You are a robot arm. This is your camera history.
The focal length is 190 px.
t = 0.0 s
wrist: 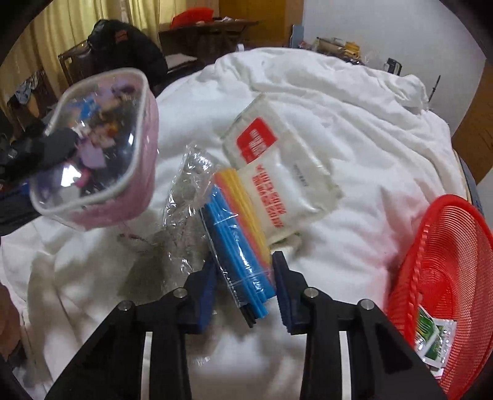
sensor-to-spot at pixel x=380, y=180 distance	19.5 centimeters
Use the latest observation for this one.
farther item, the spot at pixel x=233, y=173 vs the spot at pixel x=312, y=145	the spot at pixel x=312, y=145
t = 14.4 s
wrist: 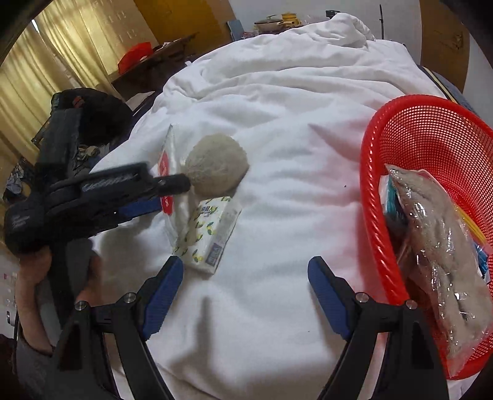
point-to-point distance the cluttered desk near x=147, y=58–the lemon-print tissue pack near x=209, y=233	186.2 centimeters
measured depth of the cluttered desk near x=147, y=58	113.0 centimeters
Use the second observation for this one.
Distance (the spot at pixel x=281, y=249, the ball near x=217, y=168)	10.2 centimeters
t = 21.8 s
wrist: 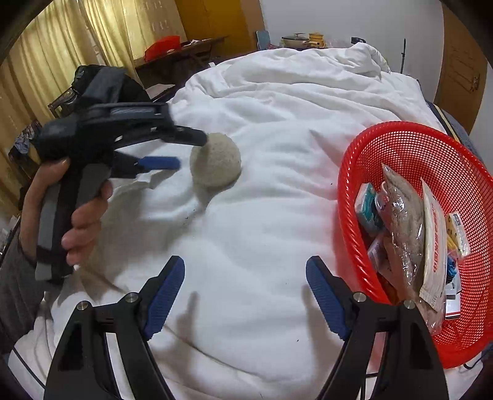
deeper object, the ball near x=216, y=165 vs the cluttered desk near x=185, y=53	the cluttered desk
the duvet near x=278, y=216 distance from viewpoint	18.3 centimeters
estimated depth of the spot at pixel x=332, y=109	31.4 centimeters
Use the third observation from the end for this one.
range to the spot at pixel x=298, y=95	37.3 centimeters
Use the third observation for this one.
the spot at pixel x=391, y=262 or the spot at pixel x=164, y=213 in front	the spot at pixel x=391, y=262
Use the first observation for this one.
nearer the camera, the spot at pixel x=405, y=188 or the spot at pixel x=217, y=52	the spot at pixel x=405, y=188
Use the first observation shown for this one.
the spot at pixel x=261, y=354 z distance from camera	11.3 centimeters
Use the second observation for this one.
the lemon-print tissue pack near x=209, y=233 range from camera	16.6 centimeters
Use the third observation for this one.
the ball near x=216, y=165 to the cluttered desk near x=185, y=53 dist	180.6 centimeters
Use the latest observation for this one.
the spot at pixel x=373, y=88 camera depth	36.9 centimeters
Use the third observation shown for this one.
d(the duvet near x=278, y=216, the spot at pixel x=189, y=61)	196.7 centimeters
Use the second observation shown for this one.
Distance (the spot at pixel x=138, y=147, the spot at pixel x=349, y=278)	30.7 centimeters
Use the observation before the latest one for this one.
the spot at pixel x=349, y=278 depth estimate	12.6 centimeters
